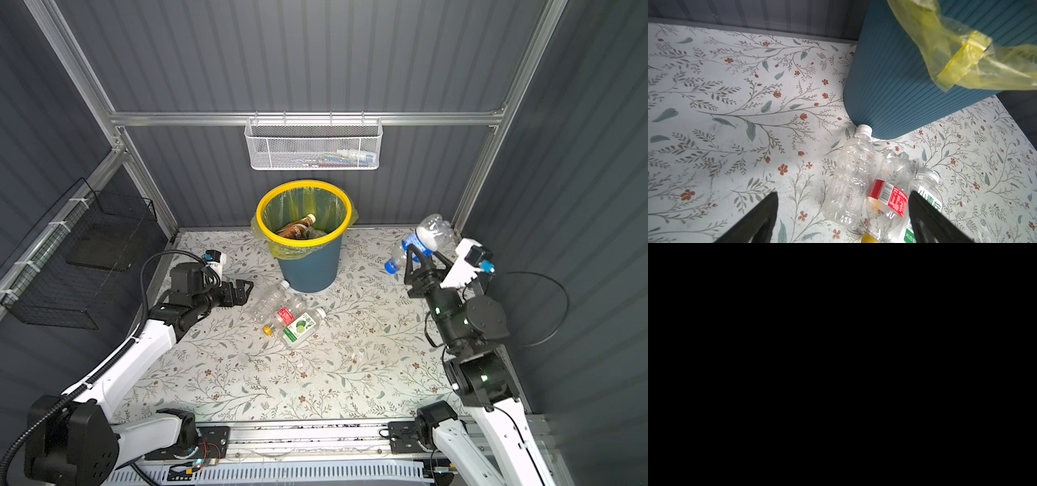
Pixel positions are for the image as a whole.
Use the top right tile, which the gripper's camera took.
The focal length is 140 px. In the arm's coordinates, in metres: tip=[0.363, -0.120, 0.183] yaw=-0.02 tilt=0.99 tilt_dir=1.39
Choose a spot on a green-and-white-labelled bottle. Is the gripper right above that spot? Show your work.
Green-and-white-labelled bottle: at (927, 189)
Where the gripper would land: (817, 201)
Error right in the image: about 0.208 m
Error up in the image: about 0.017 m
Image right, in the arm's axes = (cos(yaw), sin(yaw)) = (cos(-0.02), sin(-0.02)) = (1.000, -0.020)
Image up, in the arm's axes = (-sin(yaw), cos(yaw)) = (0.020, 1.000)
Move = error right * image right + error up * image up = 0.208 * (1.000, -0.020) + 0.017 * (0.020, 1.000) = (0.208, 0.013) m
New position = tip + move = (0.363, -0.120) + (0.208, 0.013) = (0.571, -0.107) m
Length of the move = sqrt(0.208^2 + 0.013^2) = 0.208 m
Lined up (within 0.02 m)? 0.208 >= 0.02, so no
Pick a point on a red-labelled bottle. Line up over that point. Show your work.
Red-labelled bottle: at (887, 195)
Where the gripper would land: (817, 201)
Error right in the image: about 0.107 m
Error up in the image: about 0.007 m
Image right, in the arm's axes = (cos(yaw), sin(yaw)) = (cos(-0.02), sin(-0.02)) = (1.000, -0.020)
Image up, in the arm's axes = (-sin(yaw), cos(yaw)) = (0.020, 1.000)
Move = error right * image right + error up * image up = 0.107 * (1.000, -0.020) + 0.007 * (0.020, 1.000) = (0.107, 0.005) m
New position = tip + move = (0.363, -0.120) + (0.107, 0.005) = (0.470, -0.115) m
Length of the move = sqrt(0.107^2 + 0.005^2) = 0.107 m
Lined up before the move (within 0.02 m)? 0.107 >= 0.02, so no
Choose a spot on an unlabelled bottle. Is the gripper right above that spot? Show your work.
Unlabelled bottle: at (849, 178)
Where the gripper would land: (817, 201)
Error right in the image: about 0.043 m
Error up in the image: about 0.029 m
Image right, in the arm's axes = (cos(yaw), sin(yaw)) = (cos(-0.02), sin(-0.02)) = (1.000, -0.020)
Image up, in the arm's axes = (-sin(yaw), cos(yaw)) = (0.020, 1.000)
Move = error right * image right + error up * image up = 0.043 * (1.000, -0.020) + 0.029 * (0.020, 1.000) = (0.044, 0.028) m
New position = tip + move = (0.363, -0.120) + (0.044, 0.028) = (0.407, -0.092) m
Length of the move = sqrt(0.044^2 + 0.028^2) = 0.052 m
Lined up (within 0.02 m)? 0.052 >= 0.02, so no
